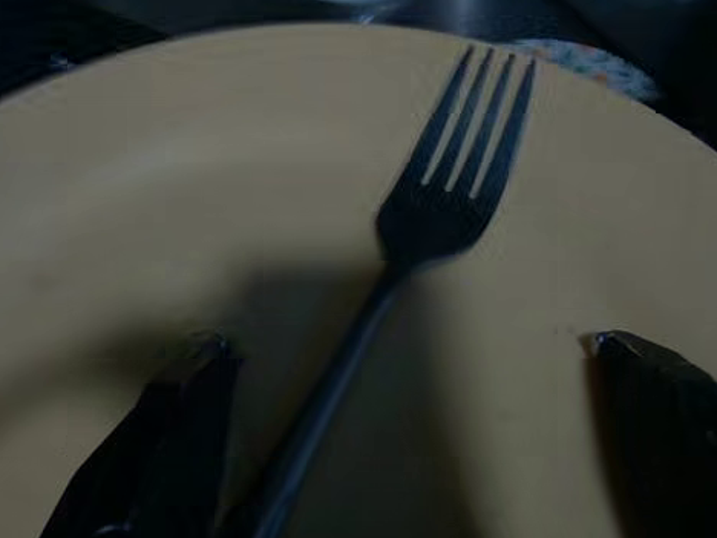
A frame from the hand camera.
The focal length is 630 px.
(1) distance from camera to point <495, 331>?
[A] 117 mm
[B] 61 mm
[C] 222 mm
Solution: [A]
(2) Is point <423, 494> nearer to the point the photo was taken from than point <55, 106>?
[A] Yes
[B] No
Solution: [A]
(3) What's the camera's distance to point <541, 308>?
[A] 180 mm
[B] 78 mm
[C] 118 mm
Solution: [C]
(4) how far away is point <25, 293> from the camera in this shot
[A] 125 mm
[B] 38 mm
[C] 226 mm
[D] 69 mm
Solution: [A]
(5) Identify the one closer to the camera: point <166, 455> or point <468, 370>.
[A] point <468, 370>
[B] point <166, 455>
Solution: [B]
(6) Any idea how far point <495, 331> is from point <55, 106>?
[A] 236 mm
[B] 23 mm
[C] 108 mm
[D] 50 mm
Solution: [C]
(7) what is distance between point <541, 308> and point <166, 455>
[A] 72 mm
[B] 9 mm
[C] 18 mm
[D] 36 mm
Solution: [A]
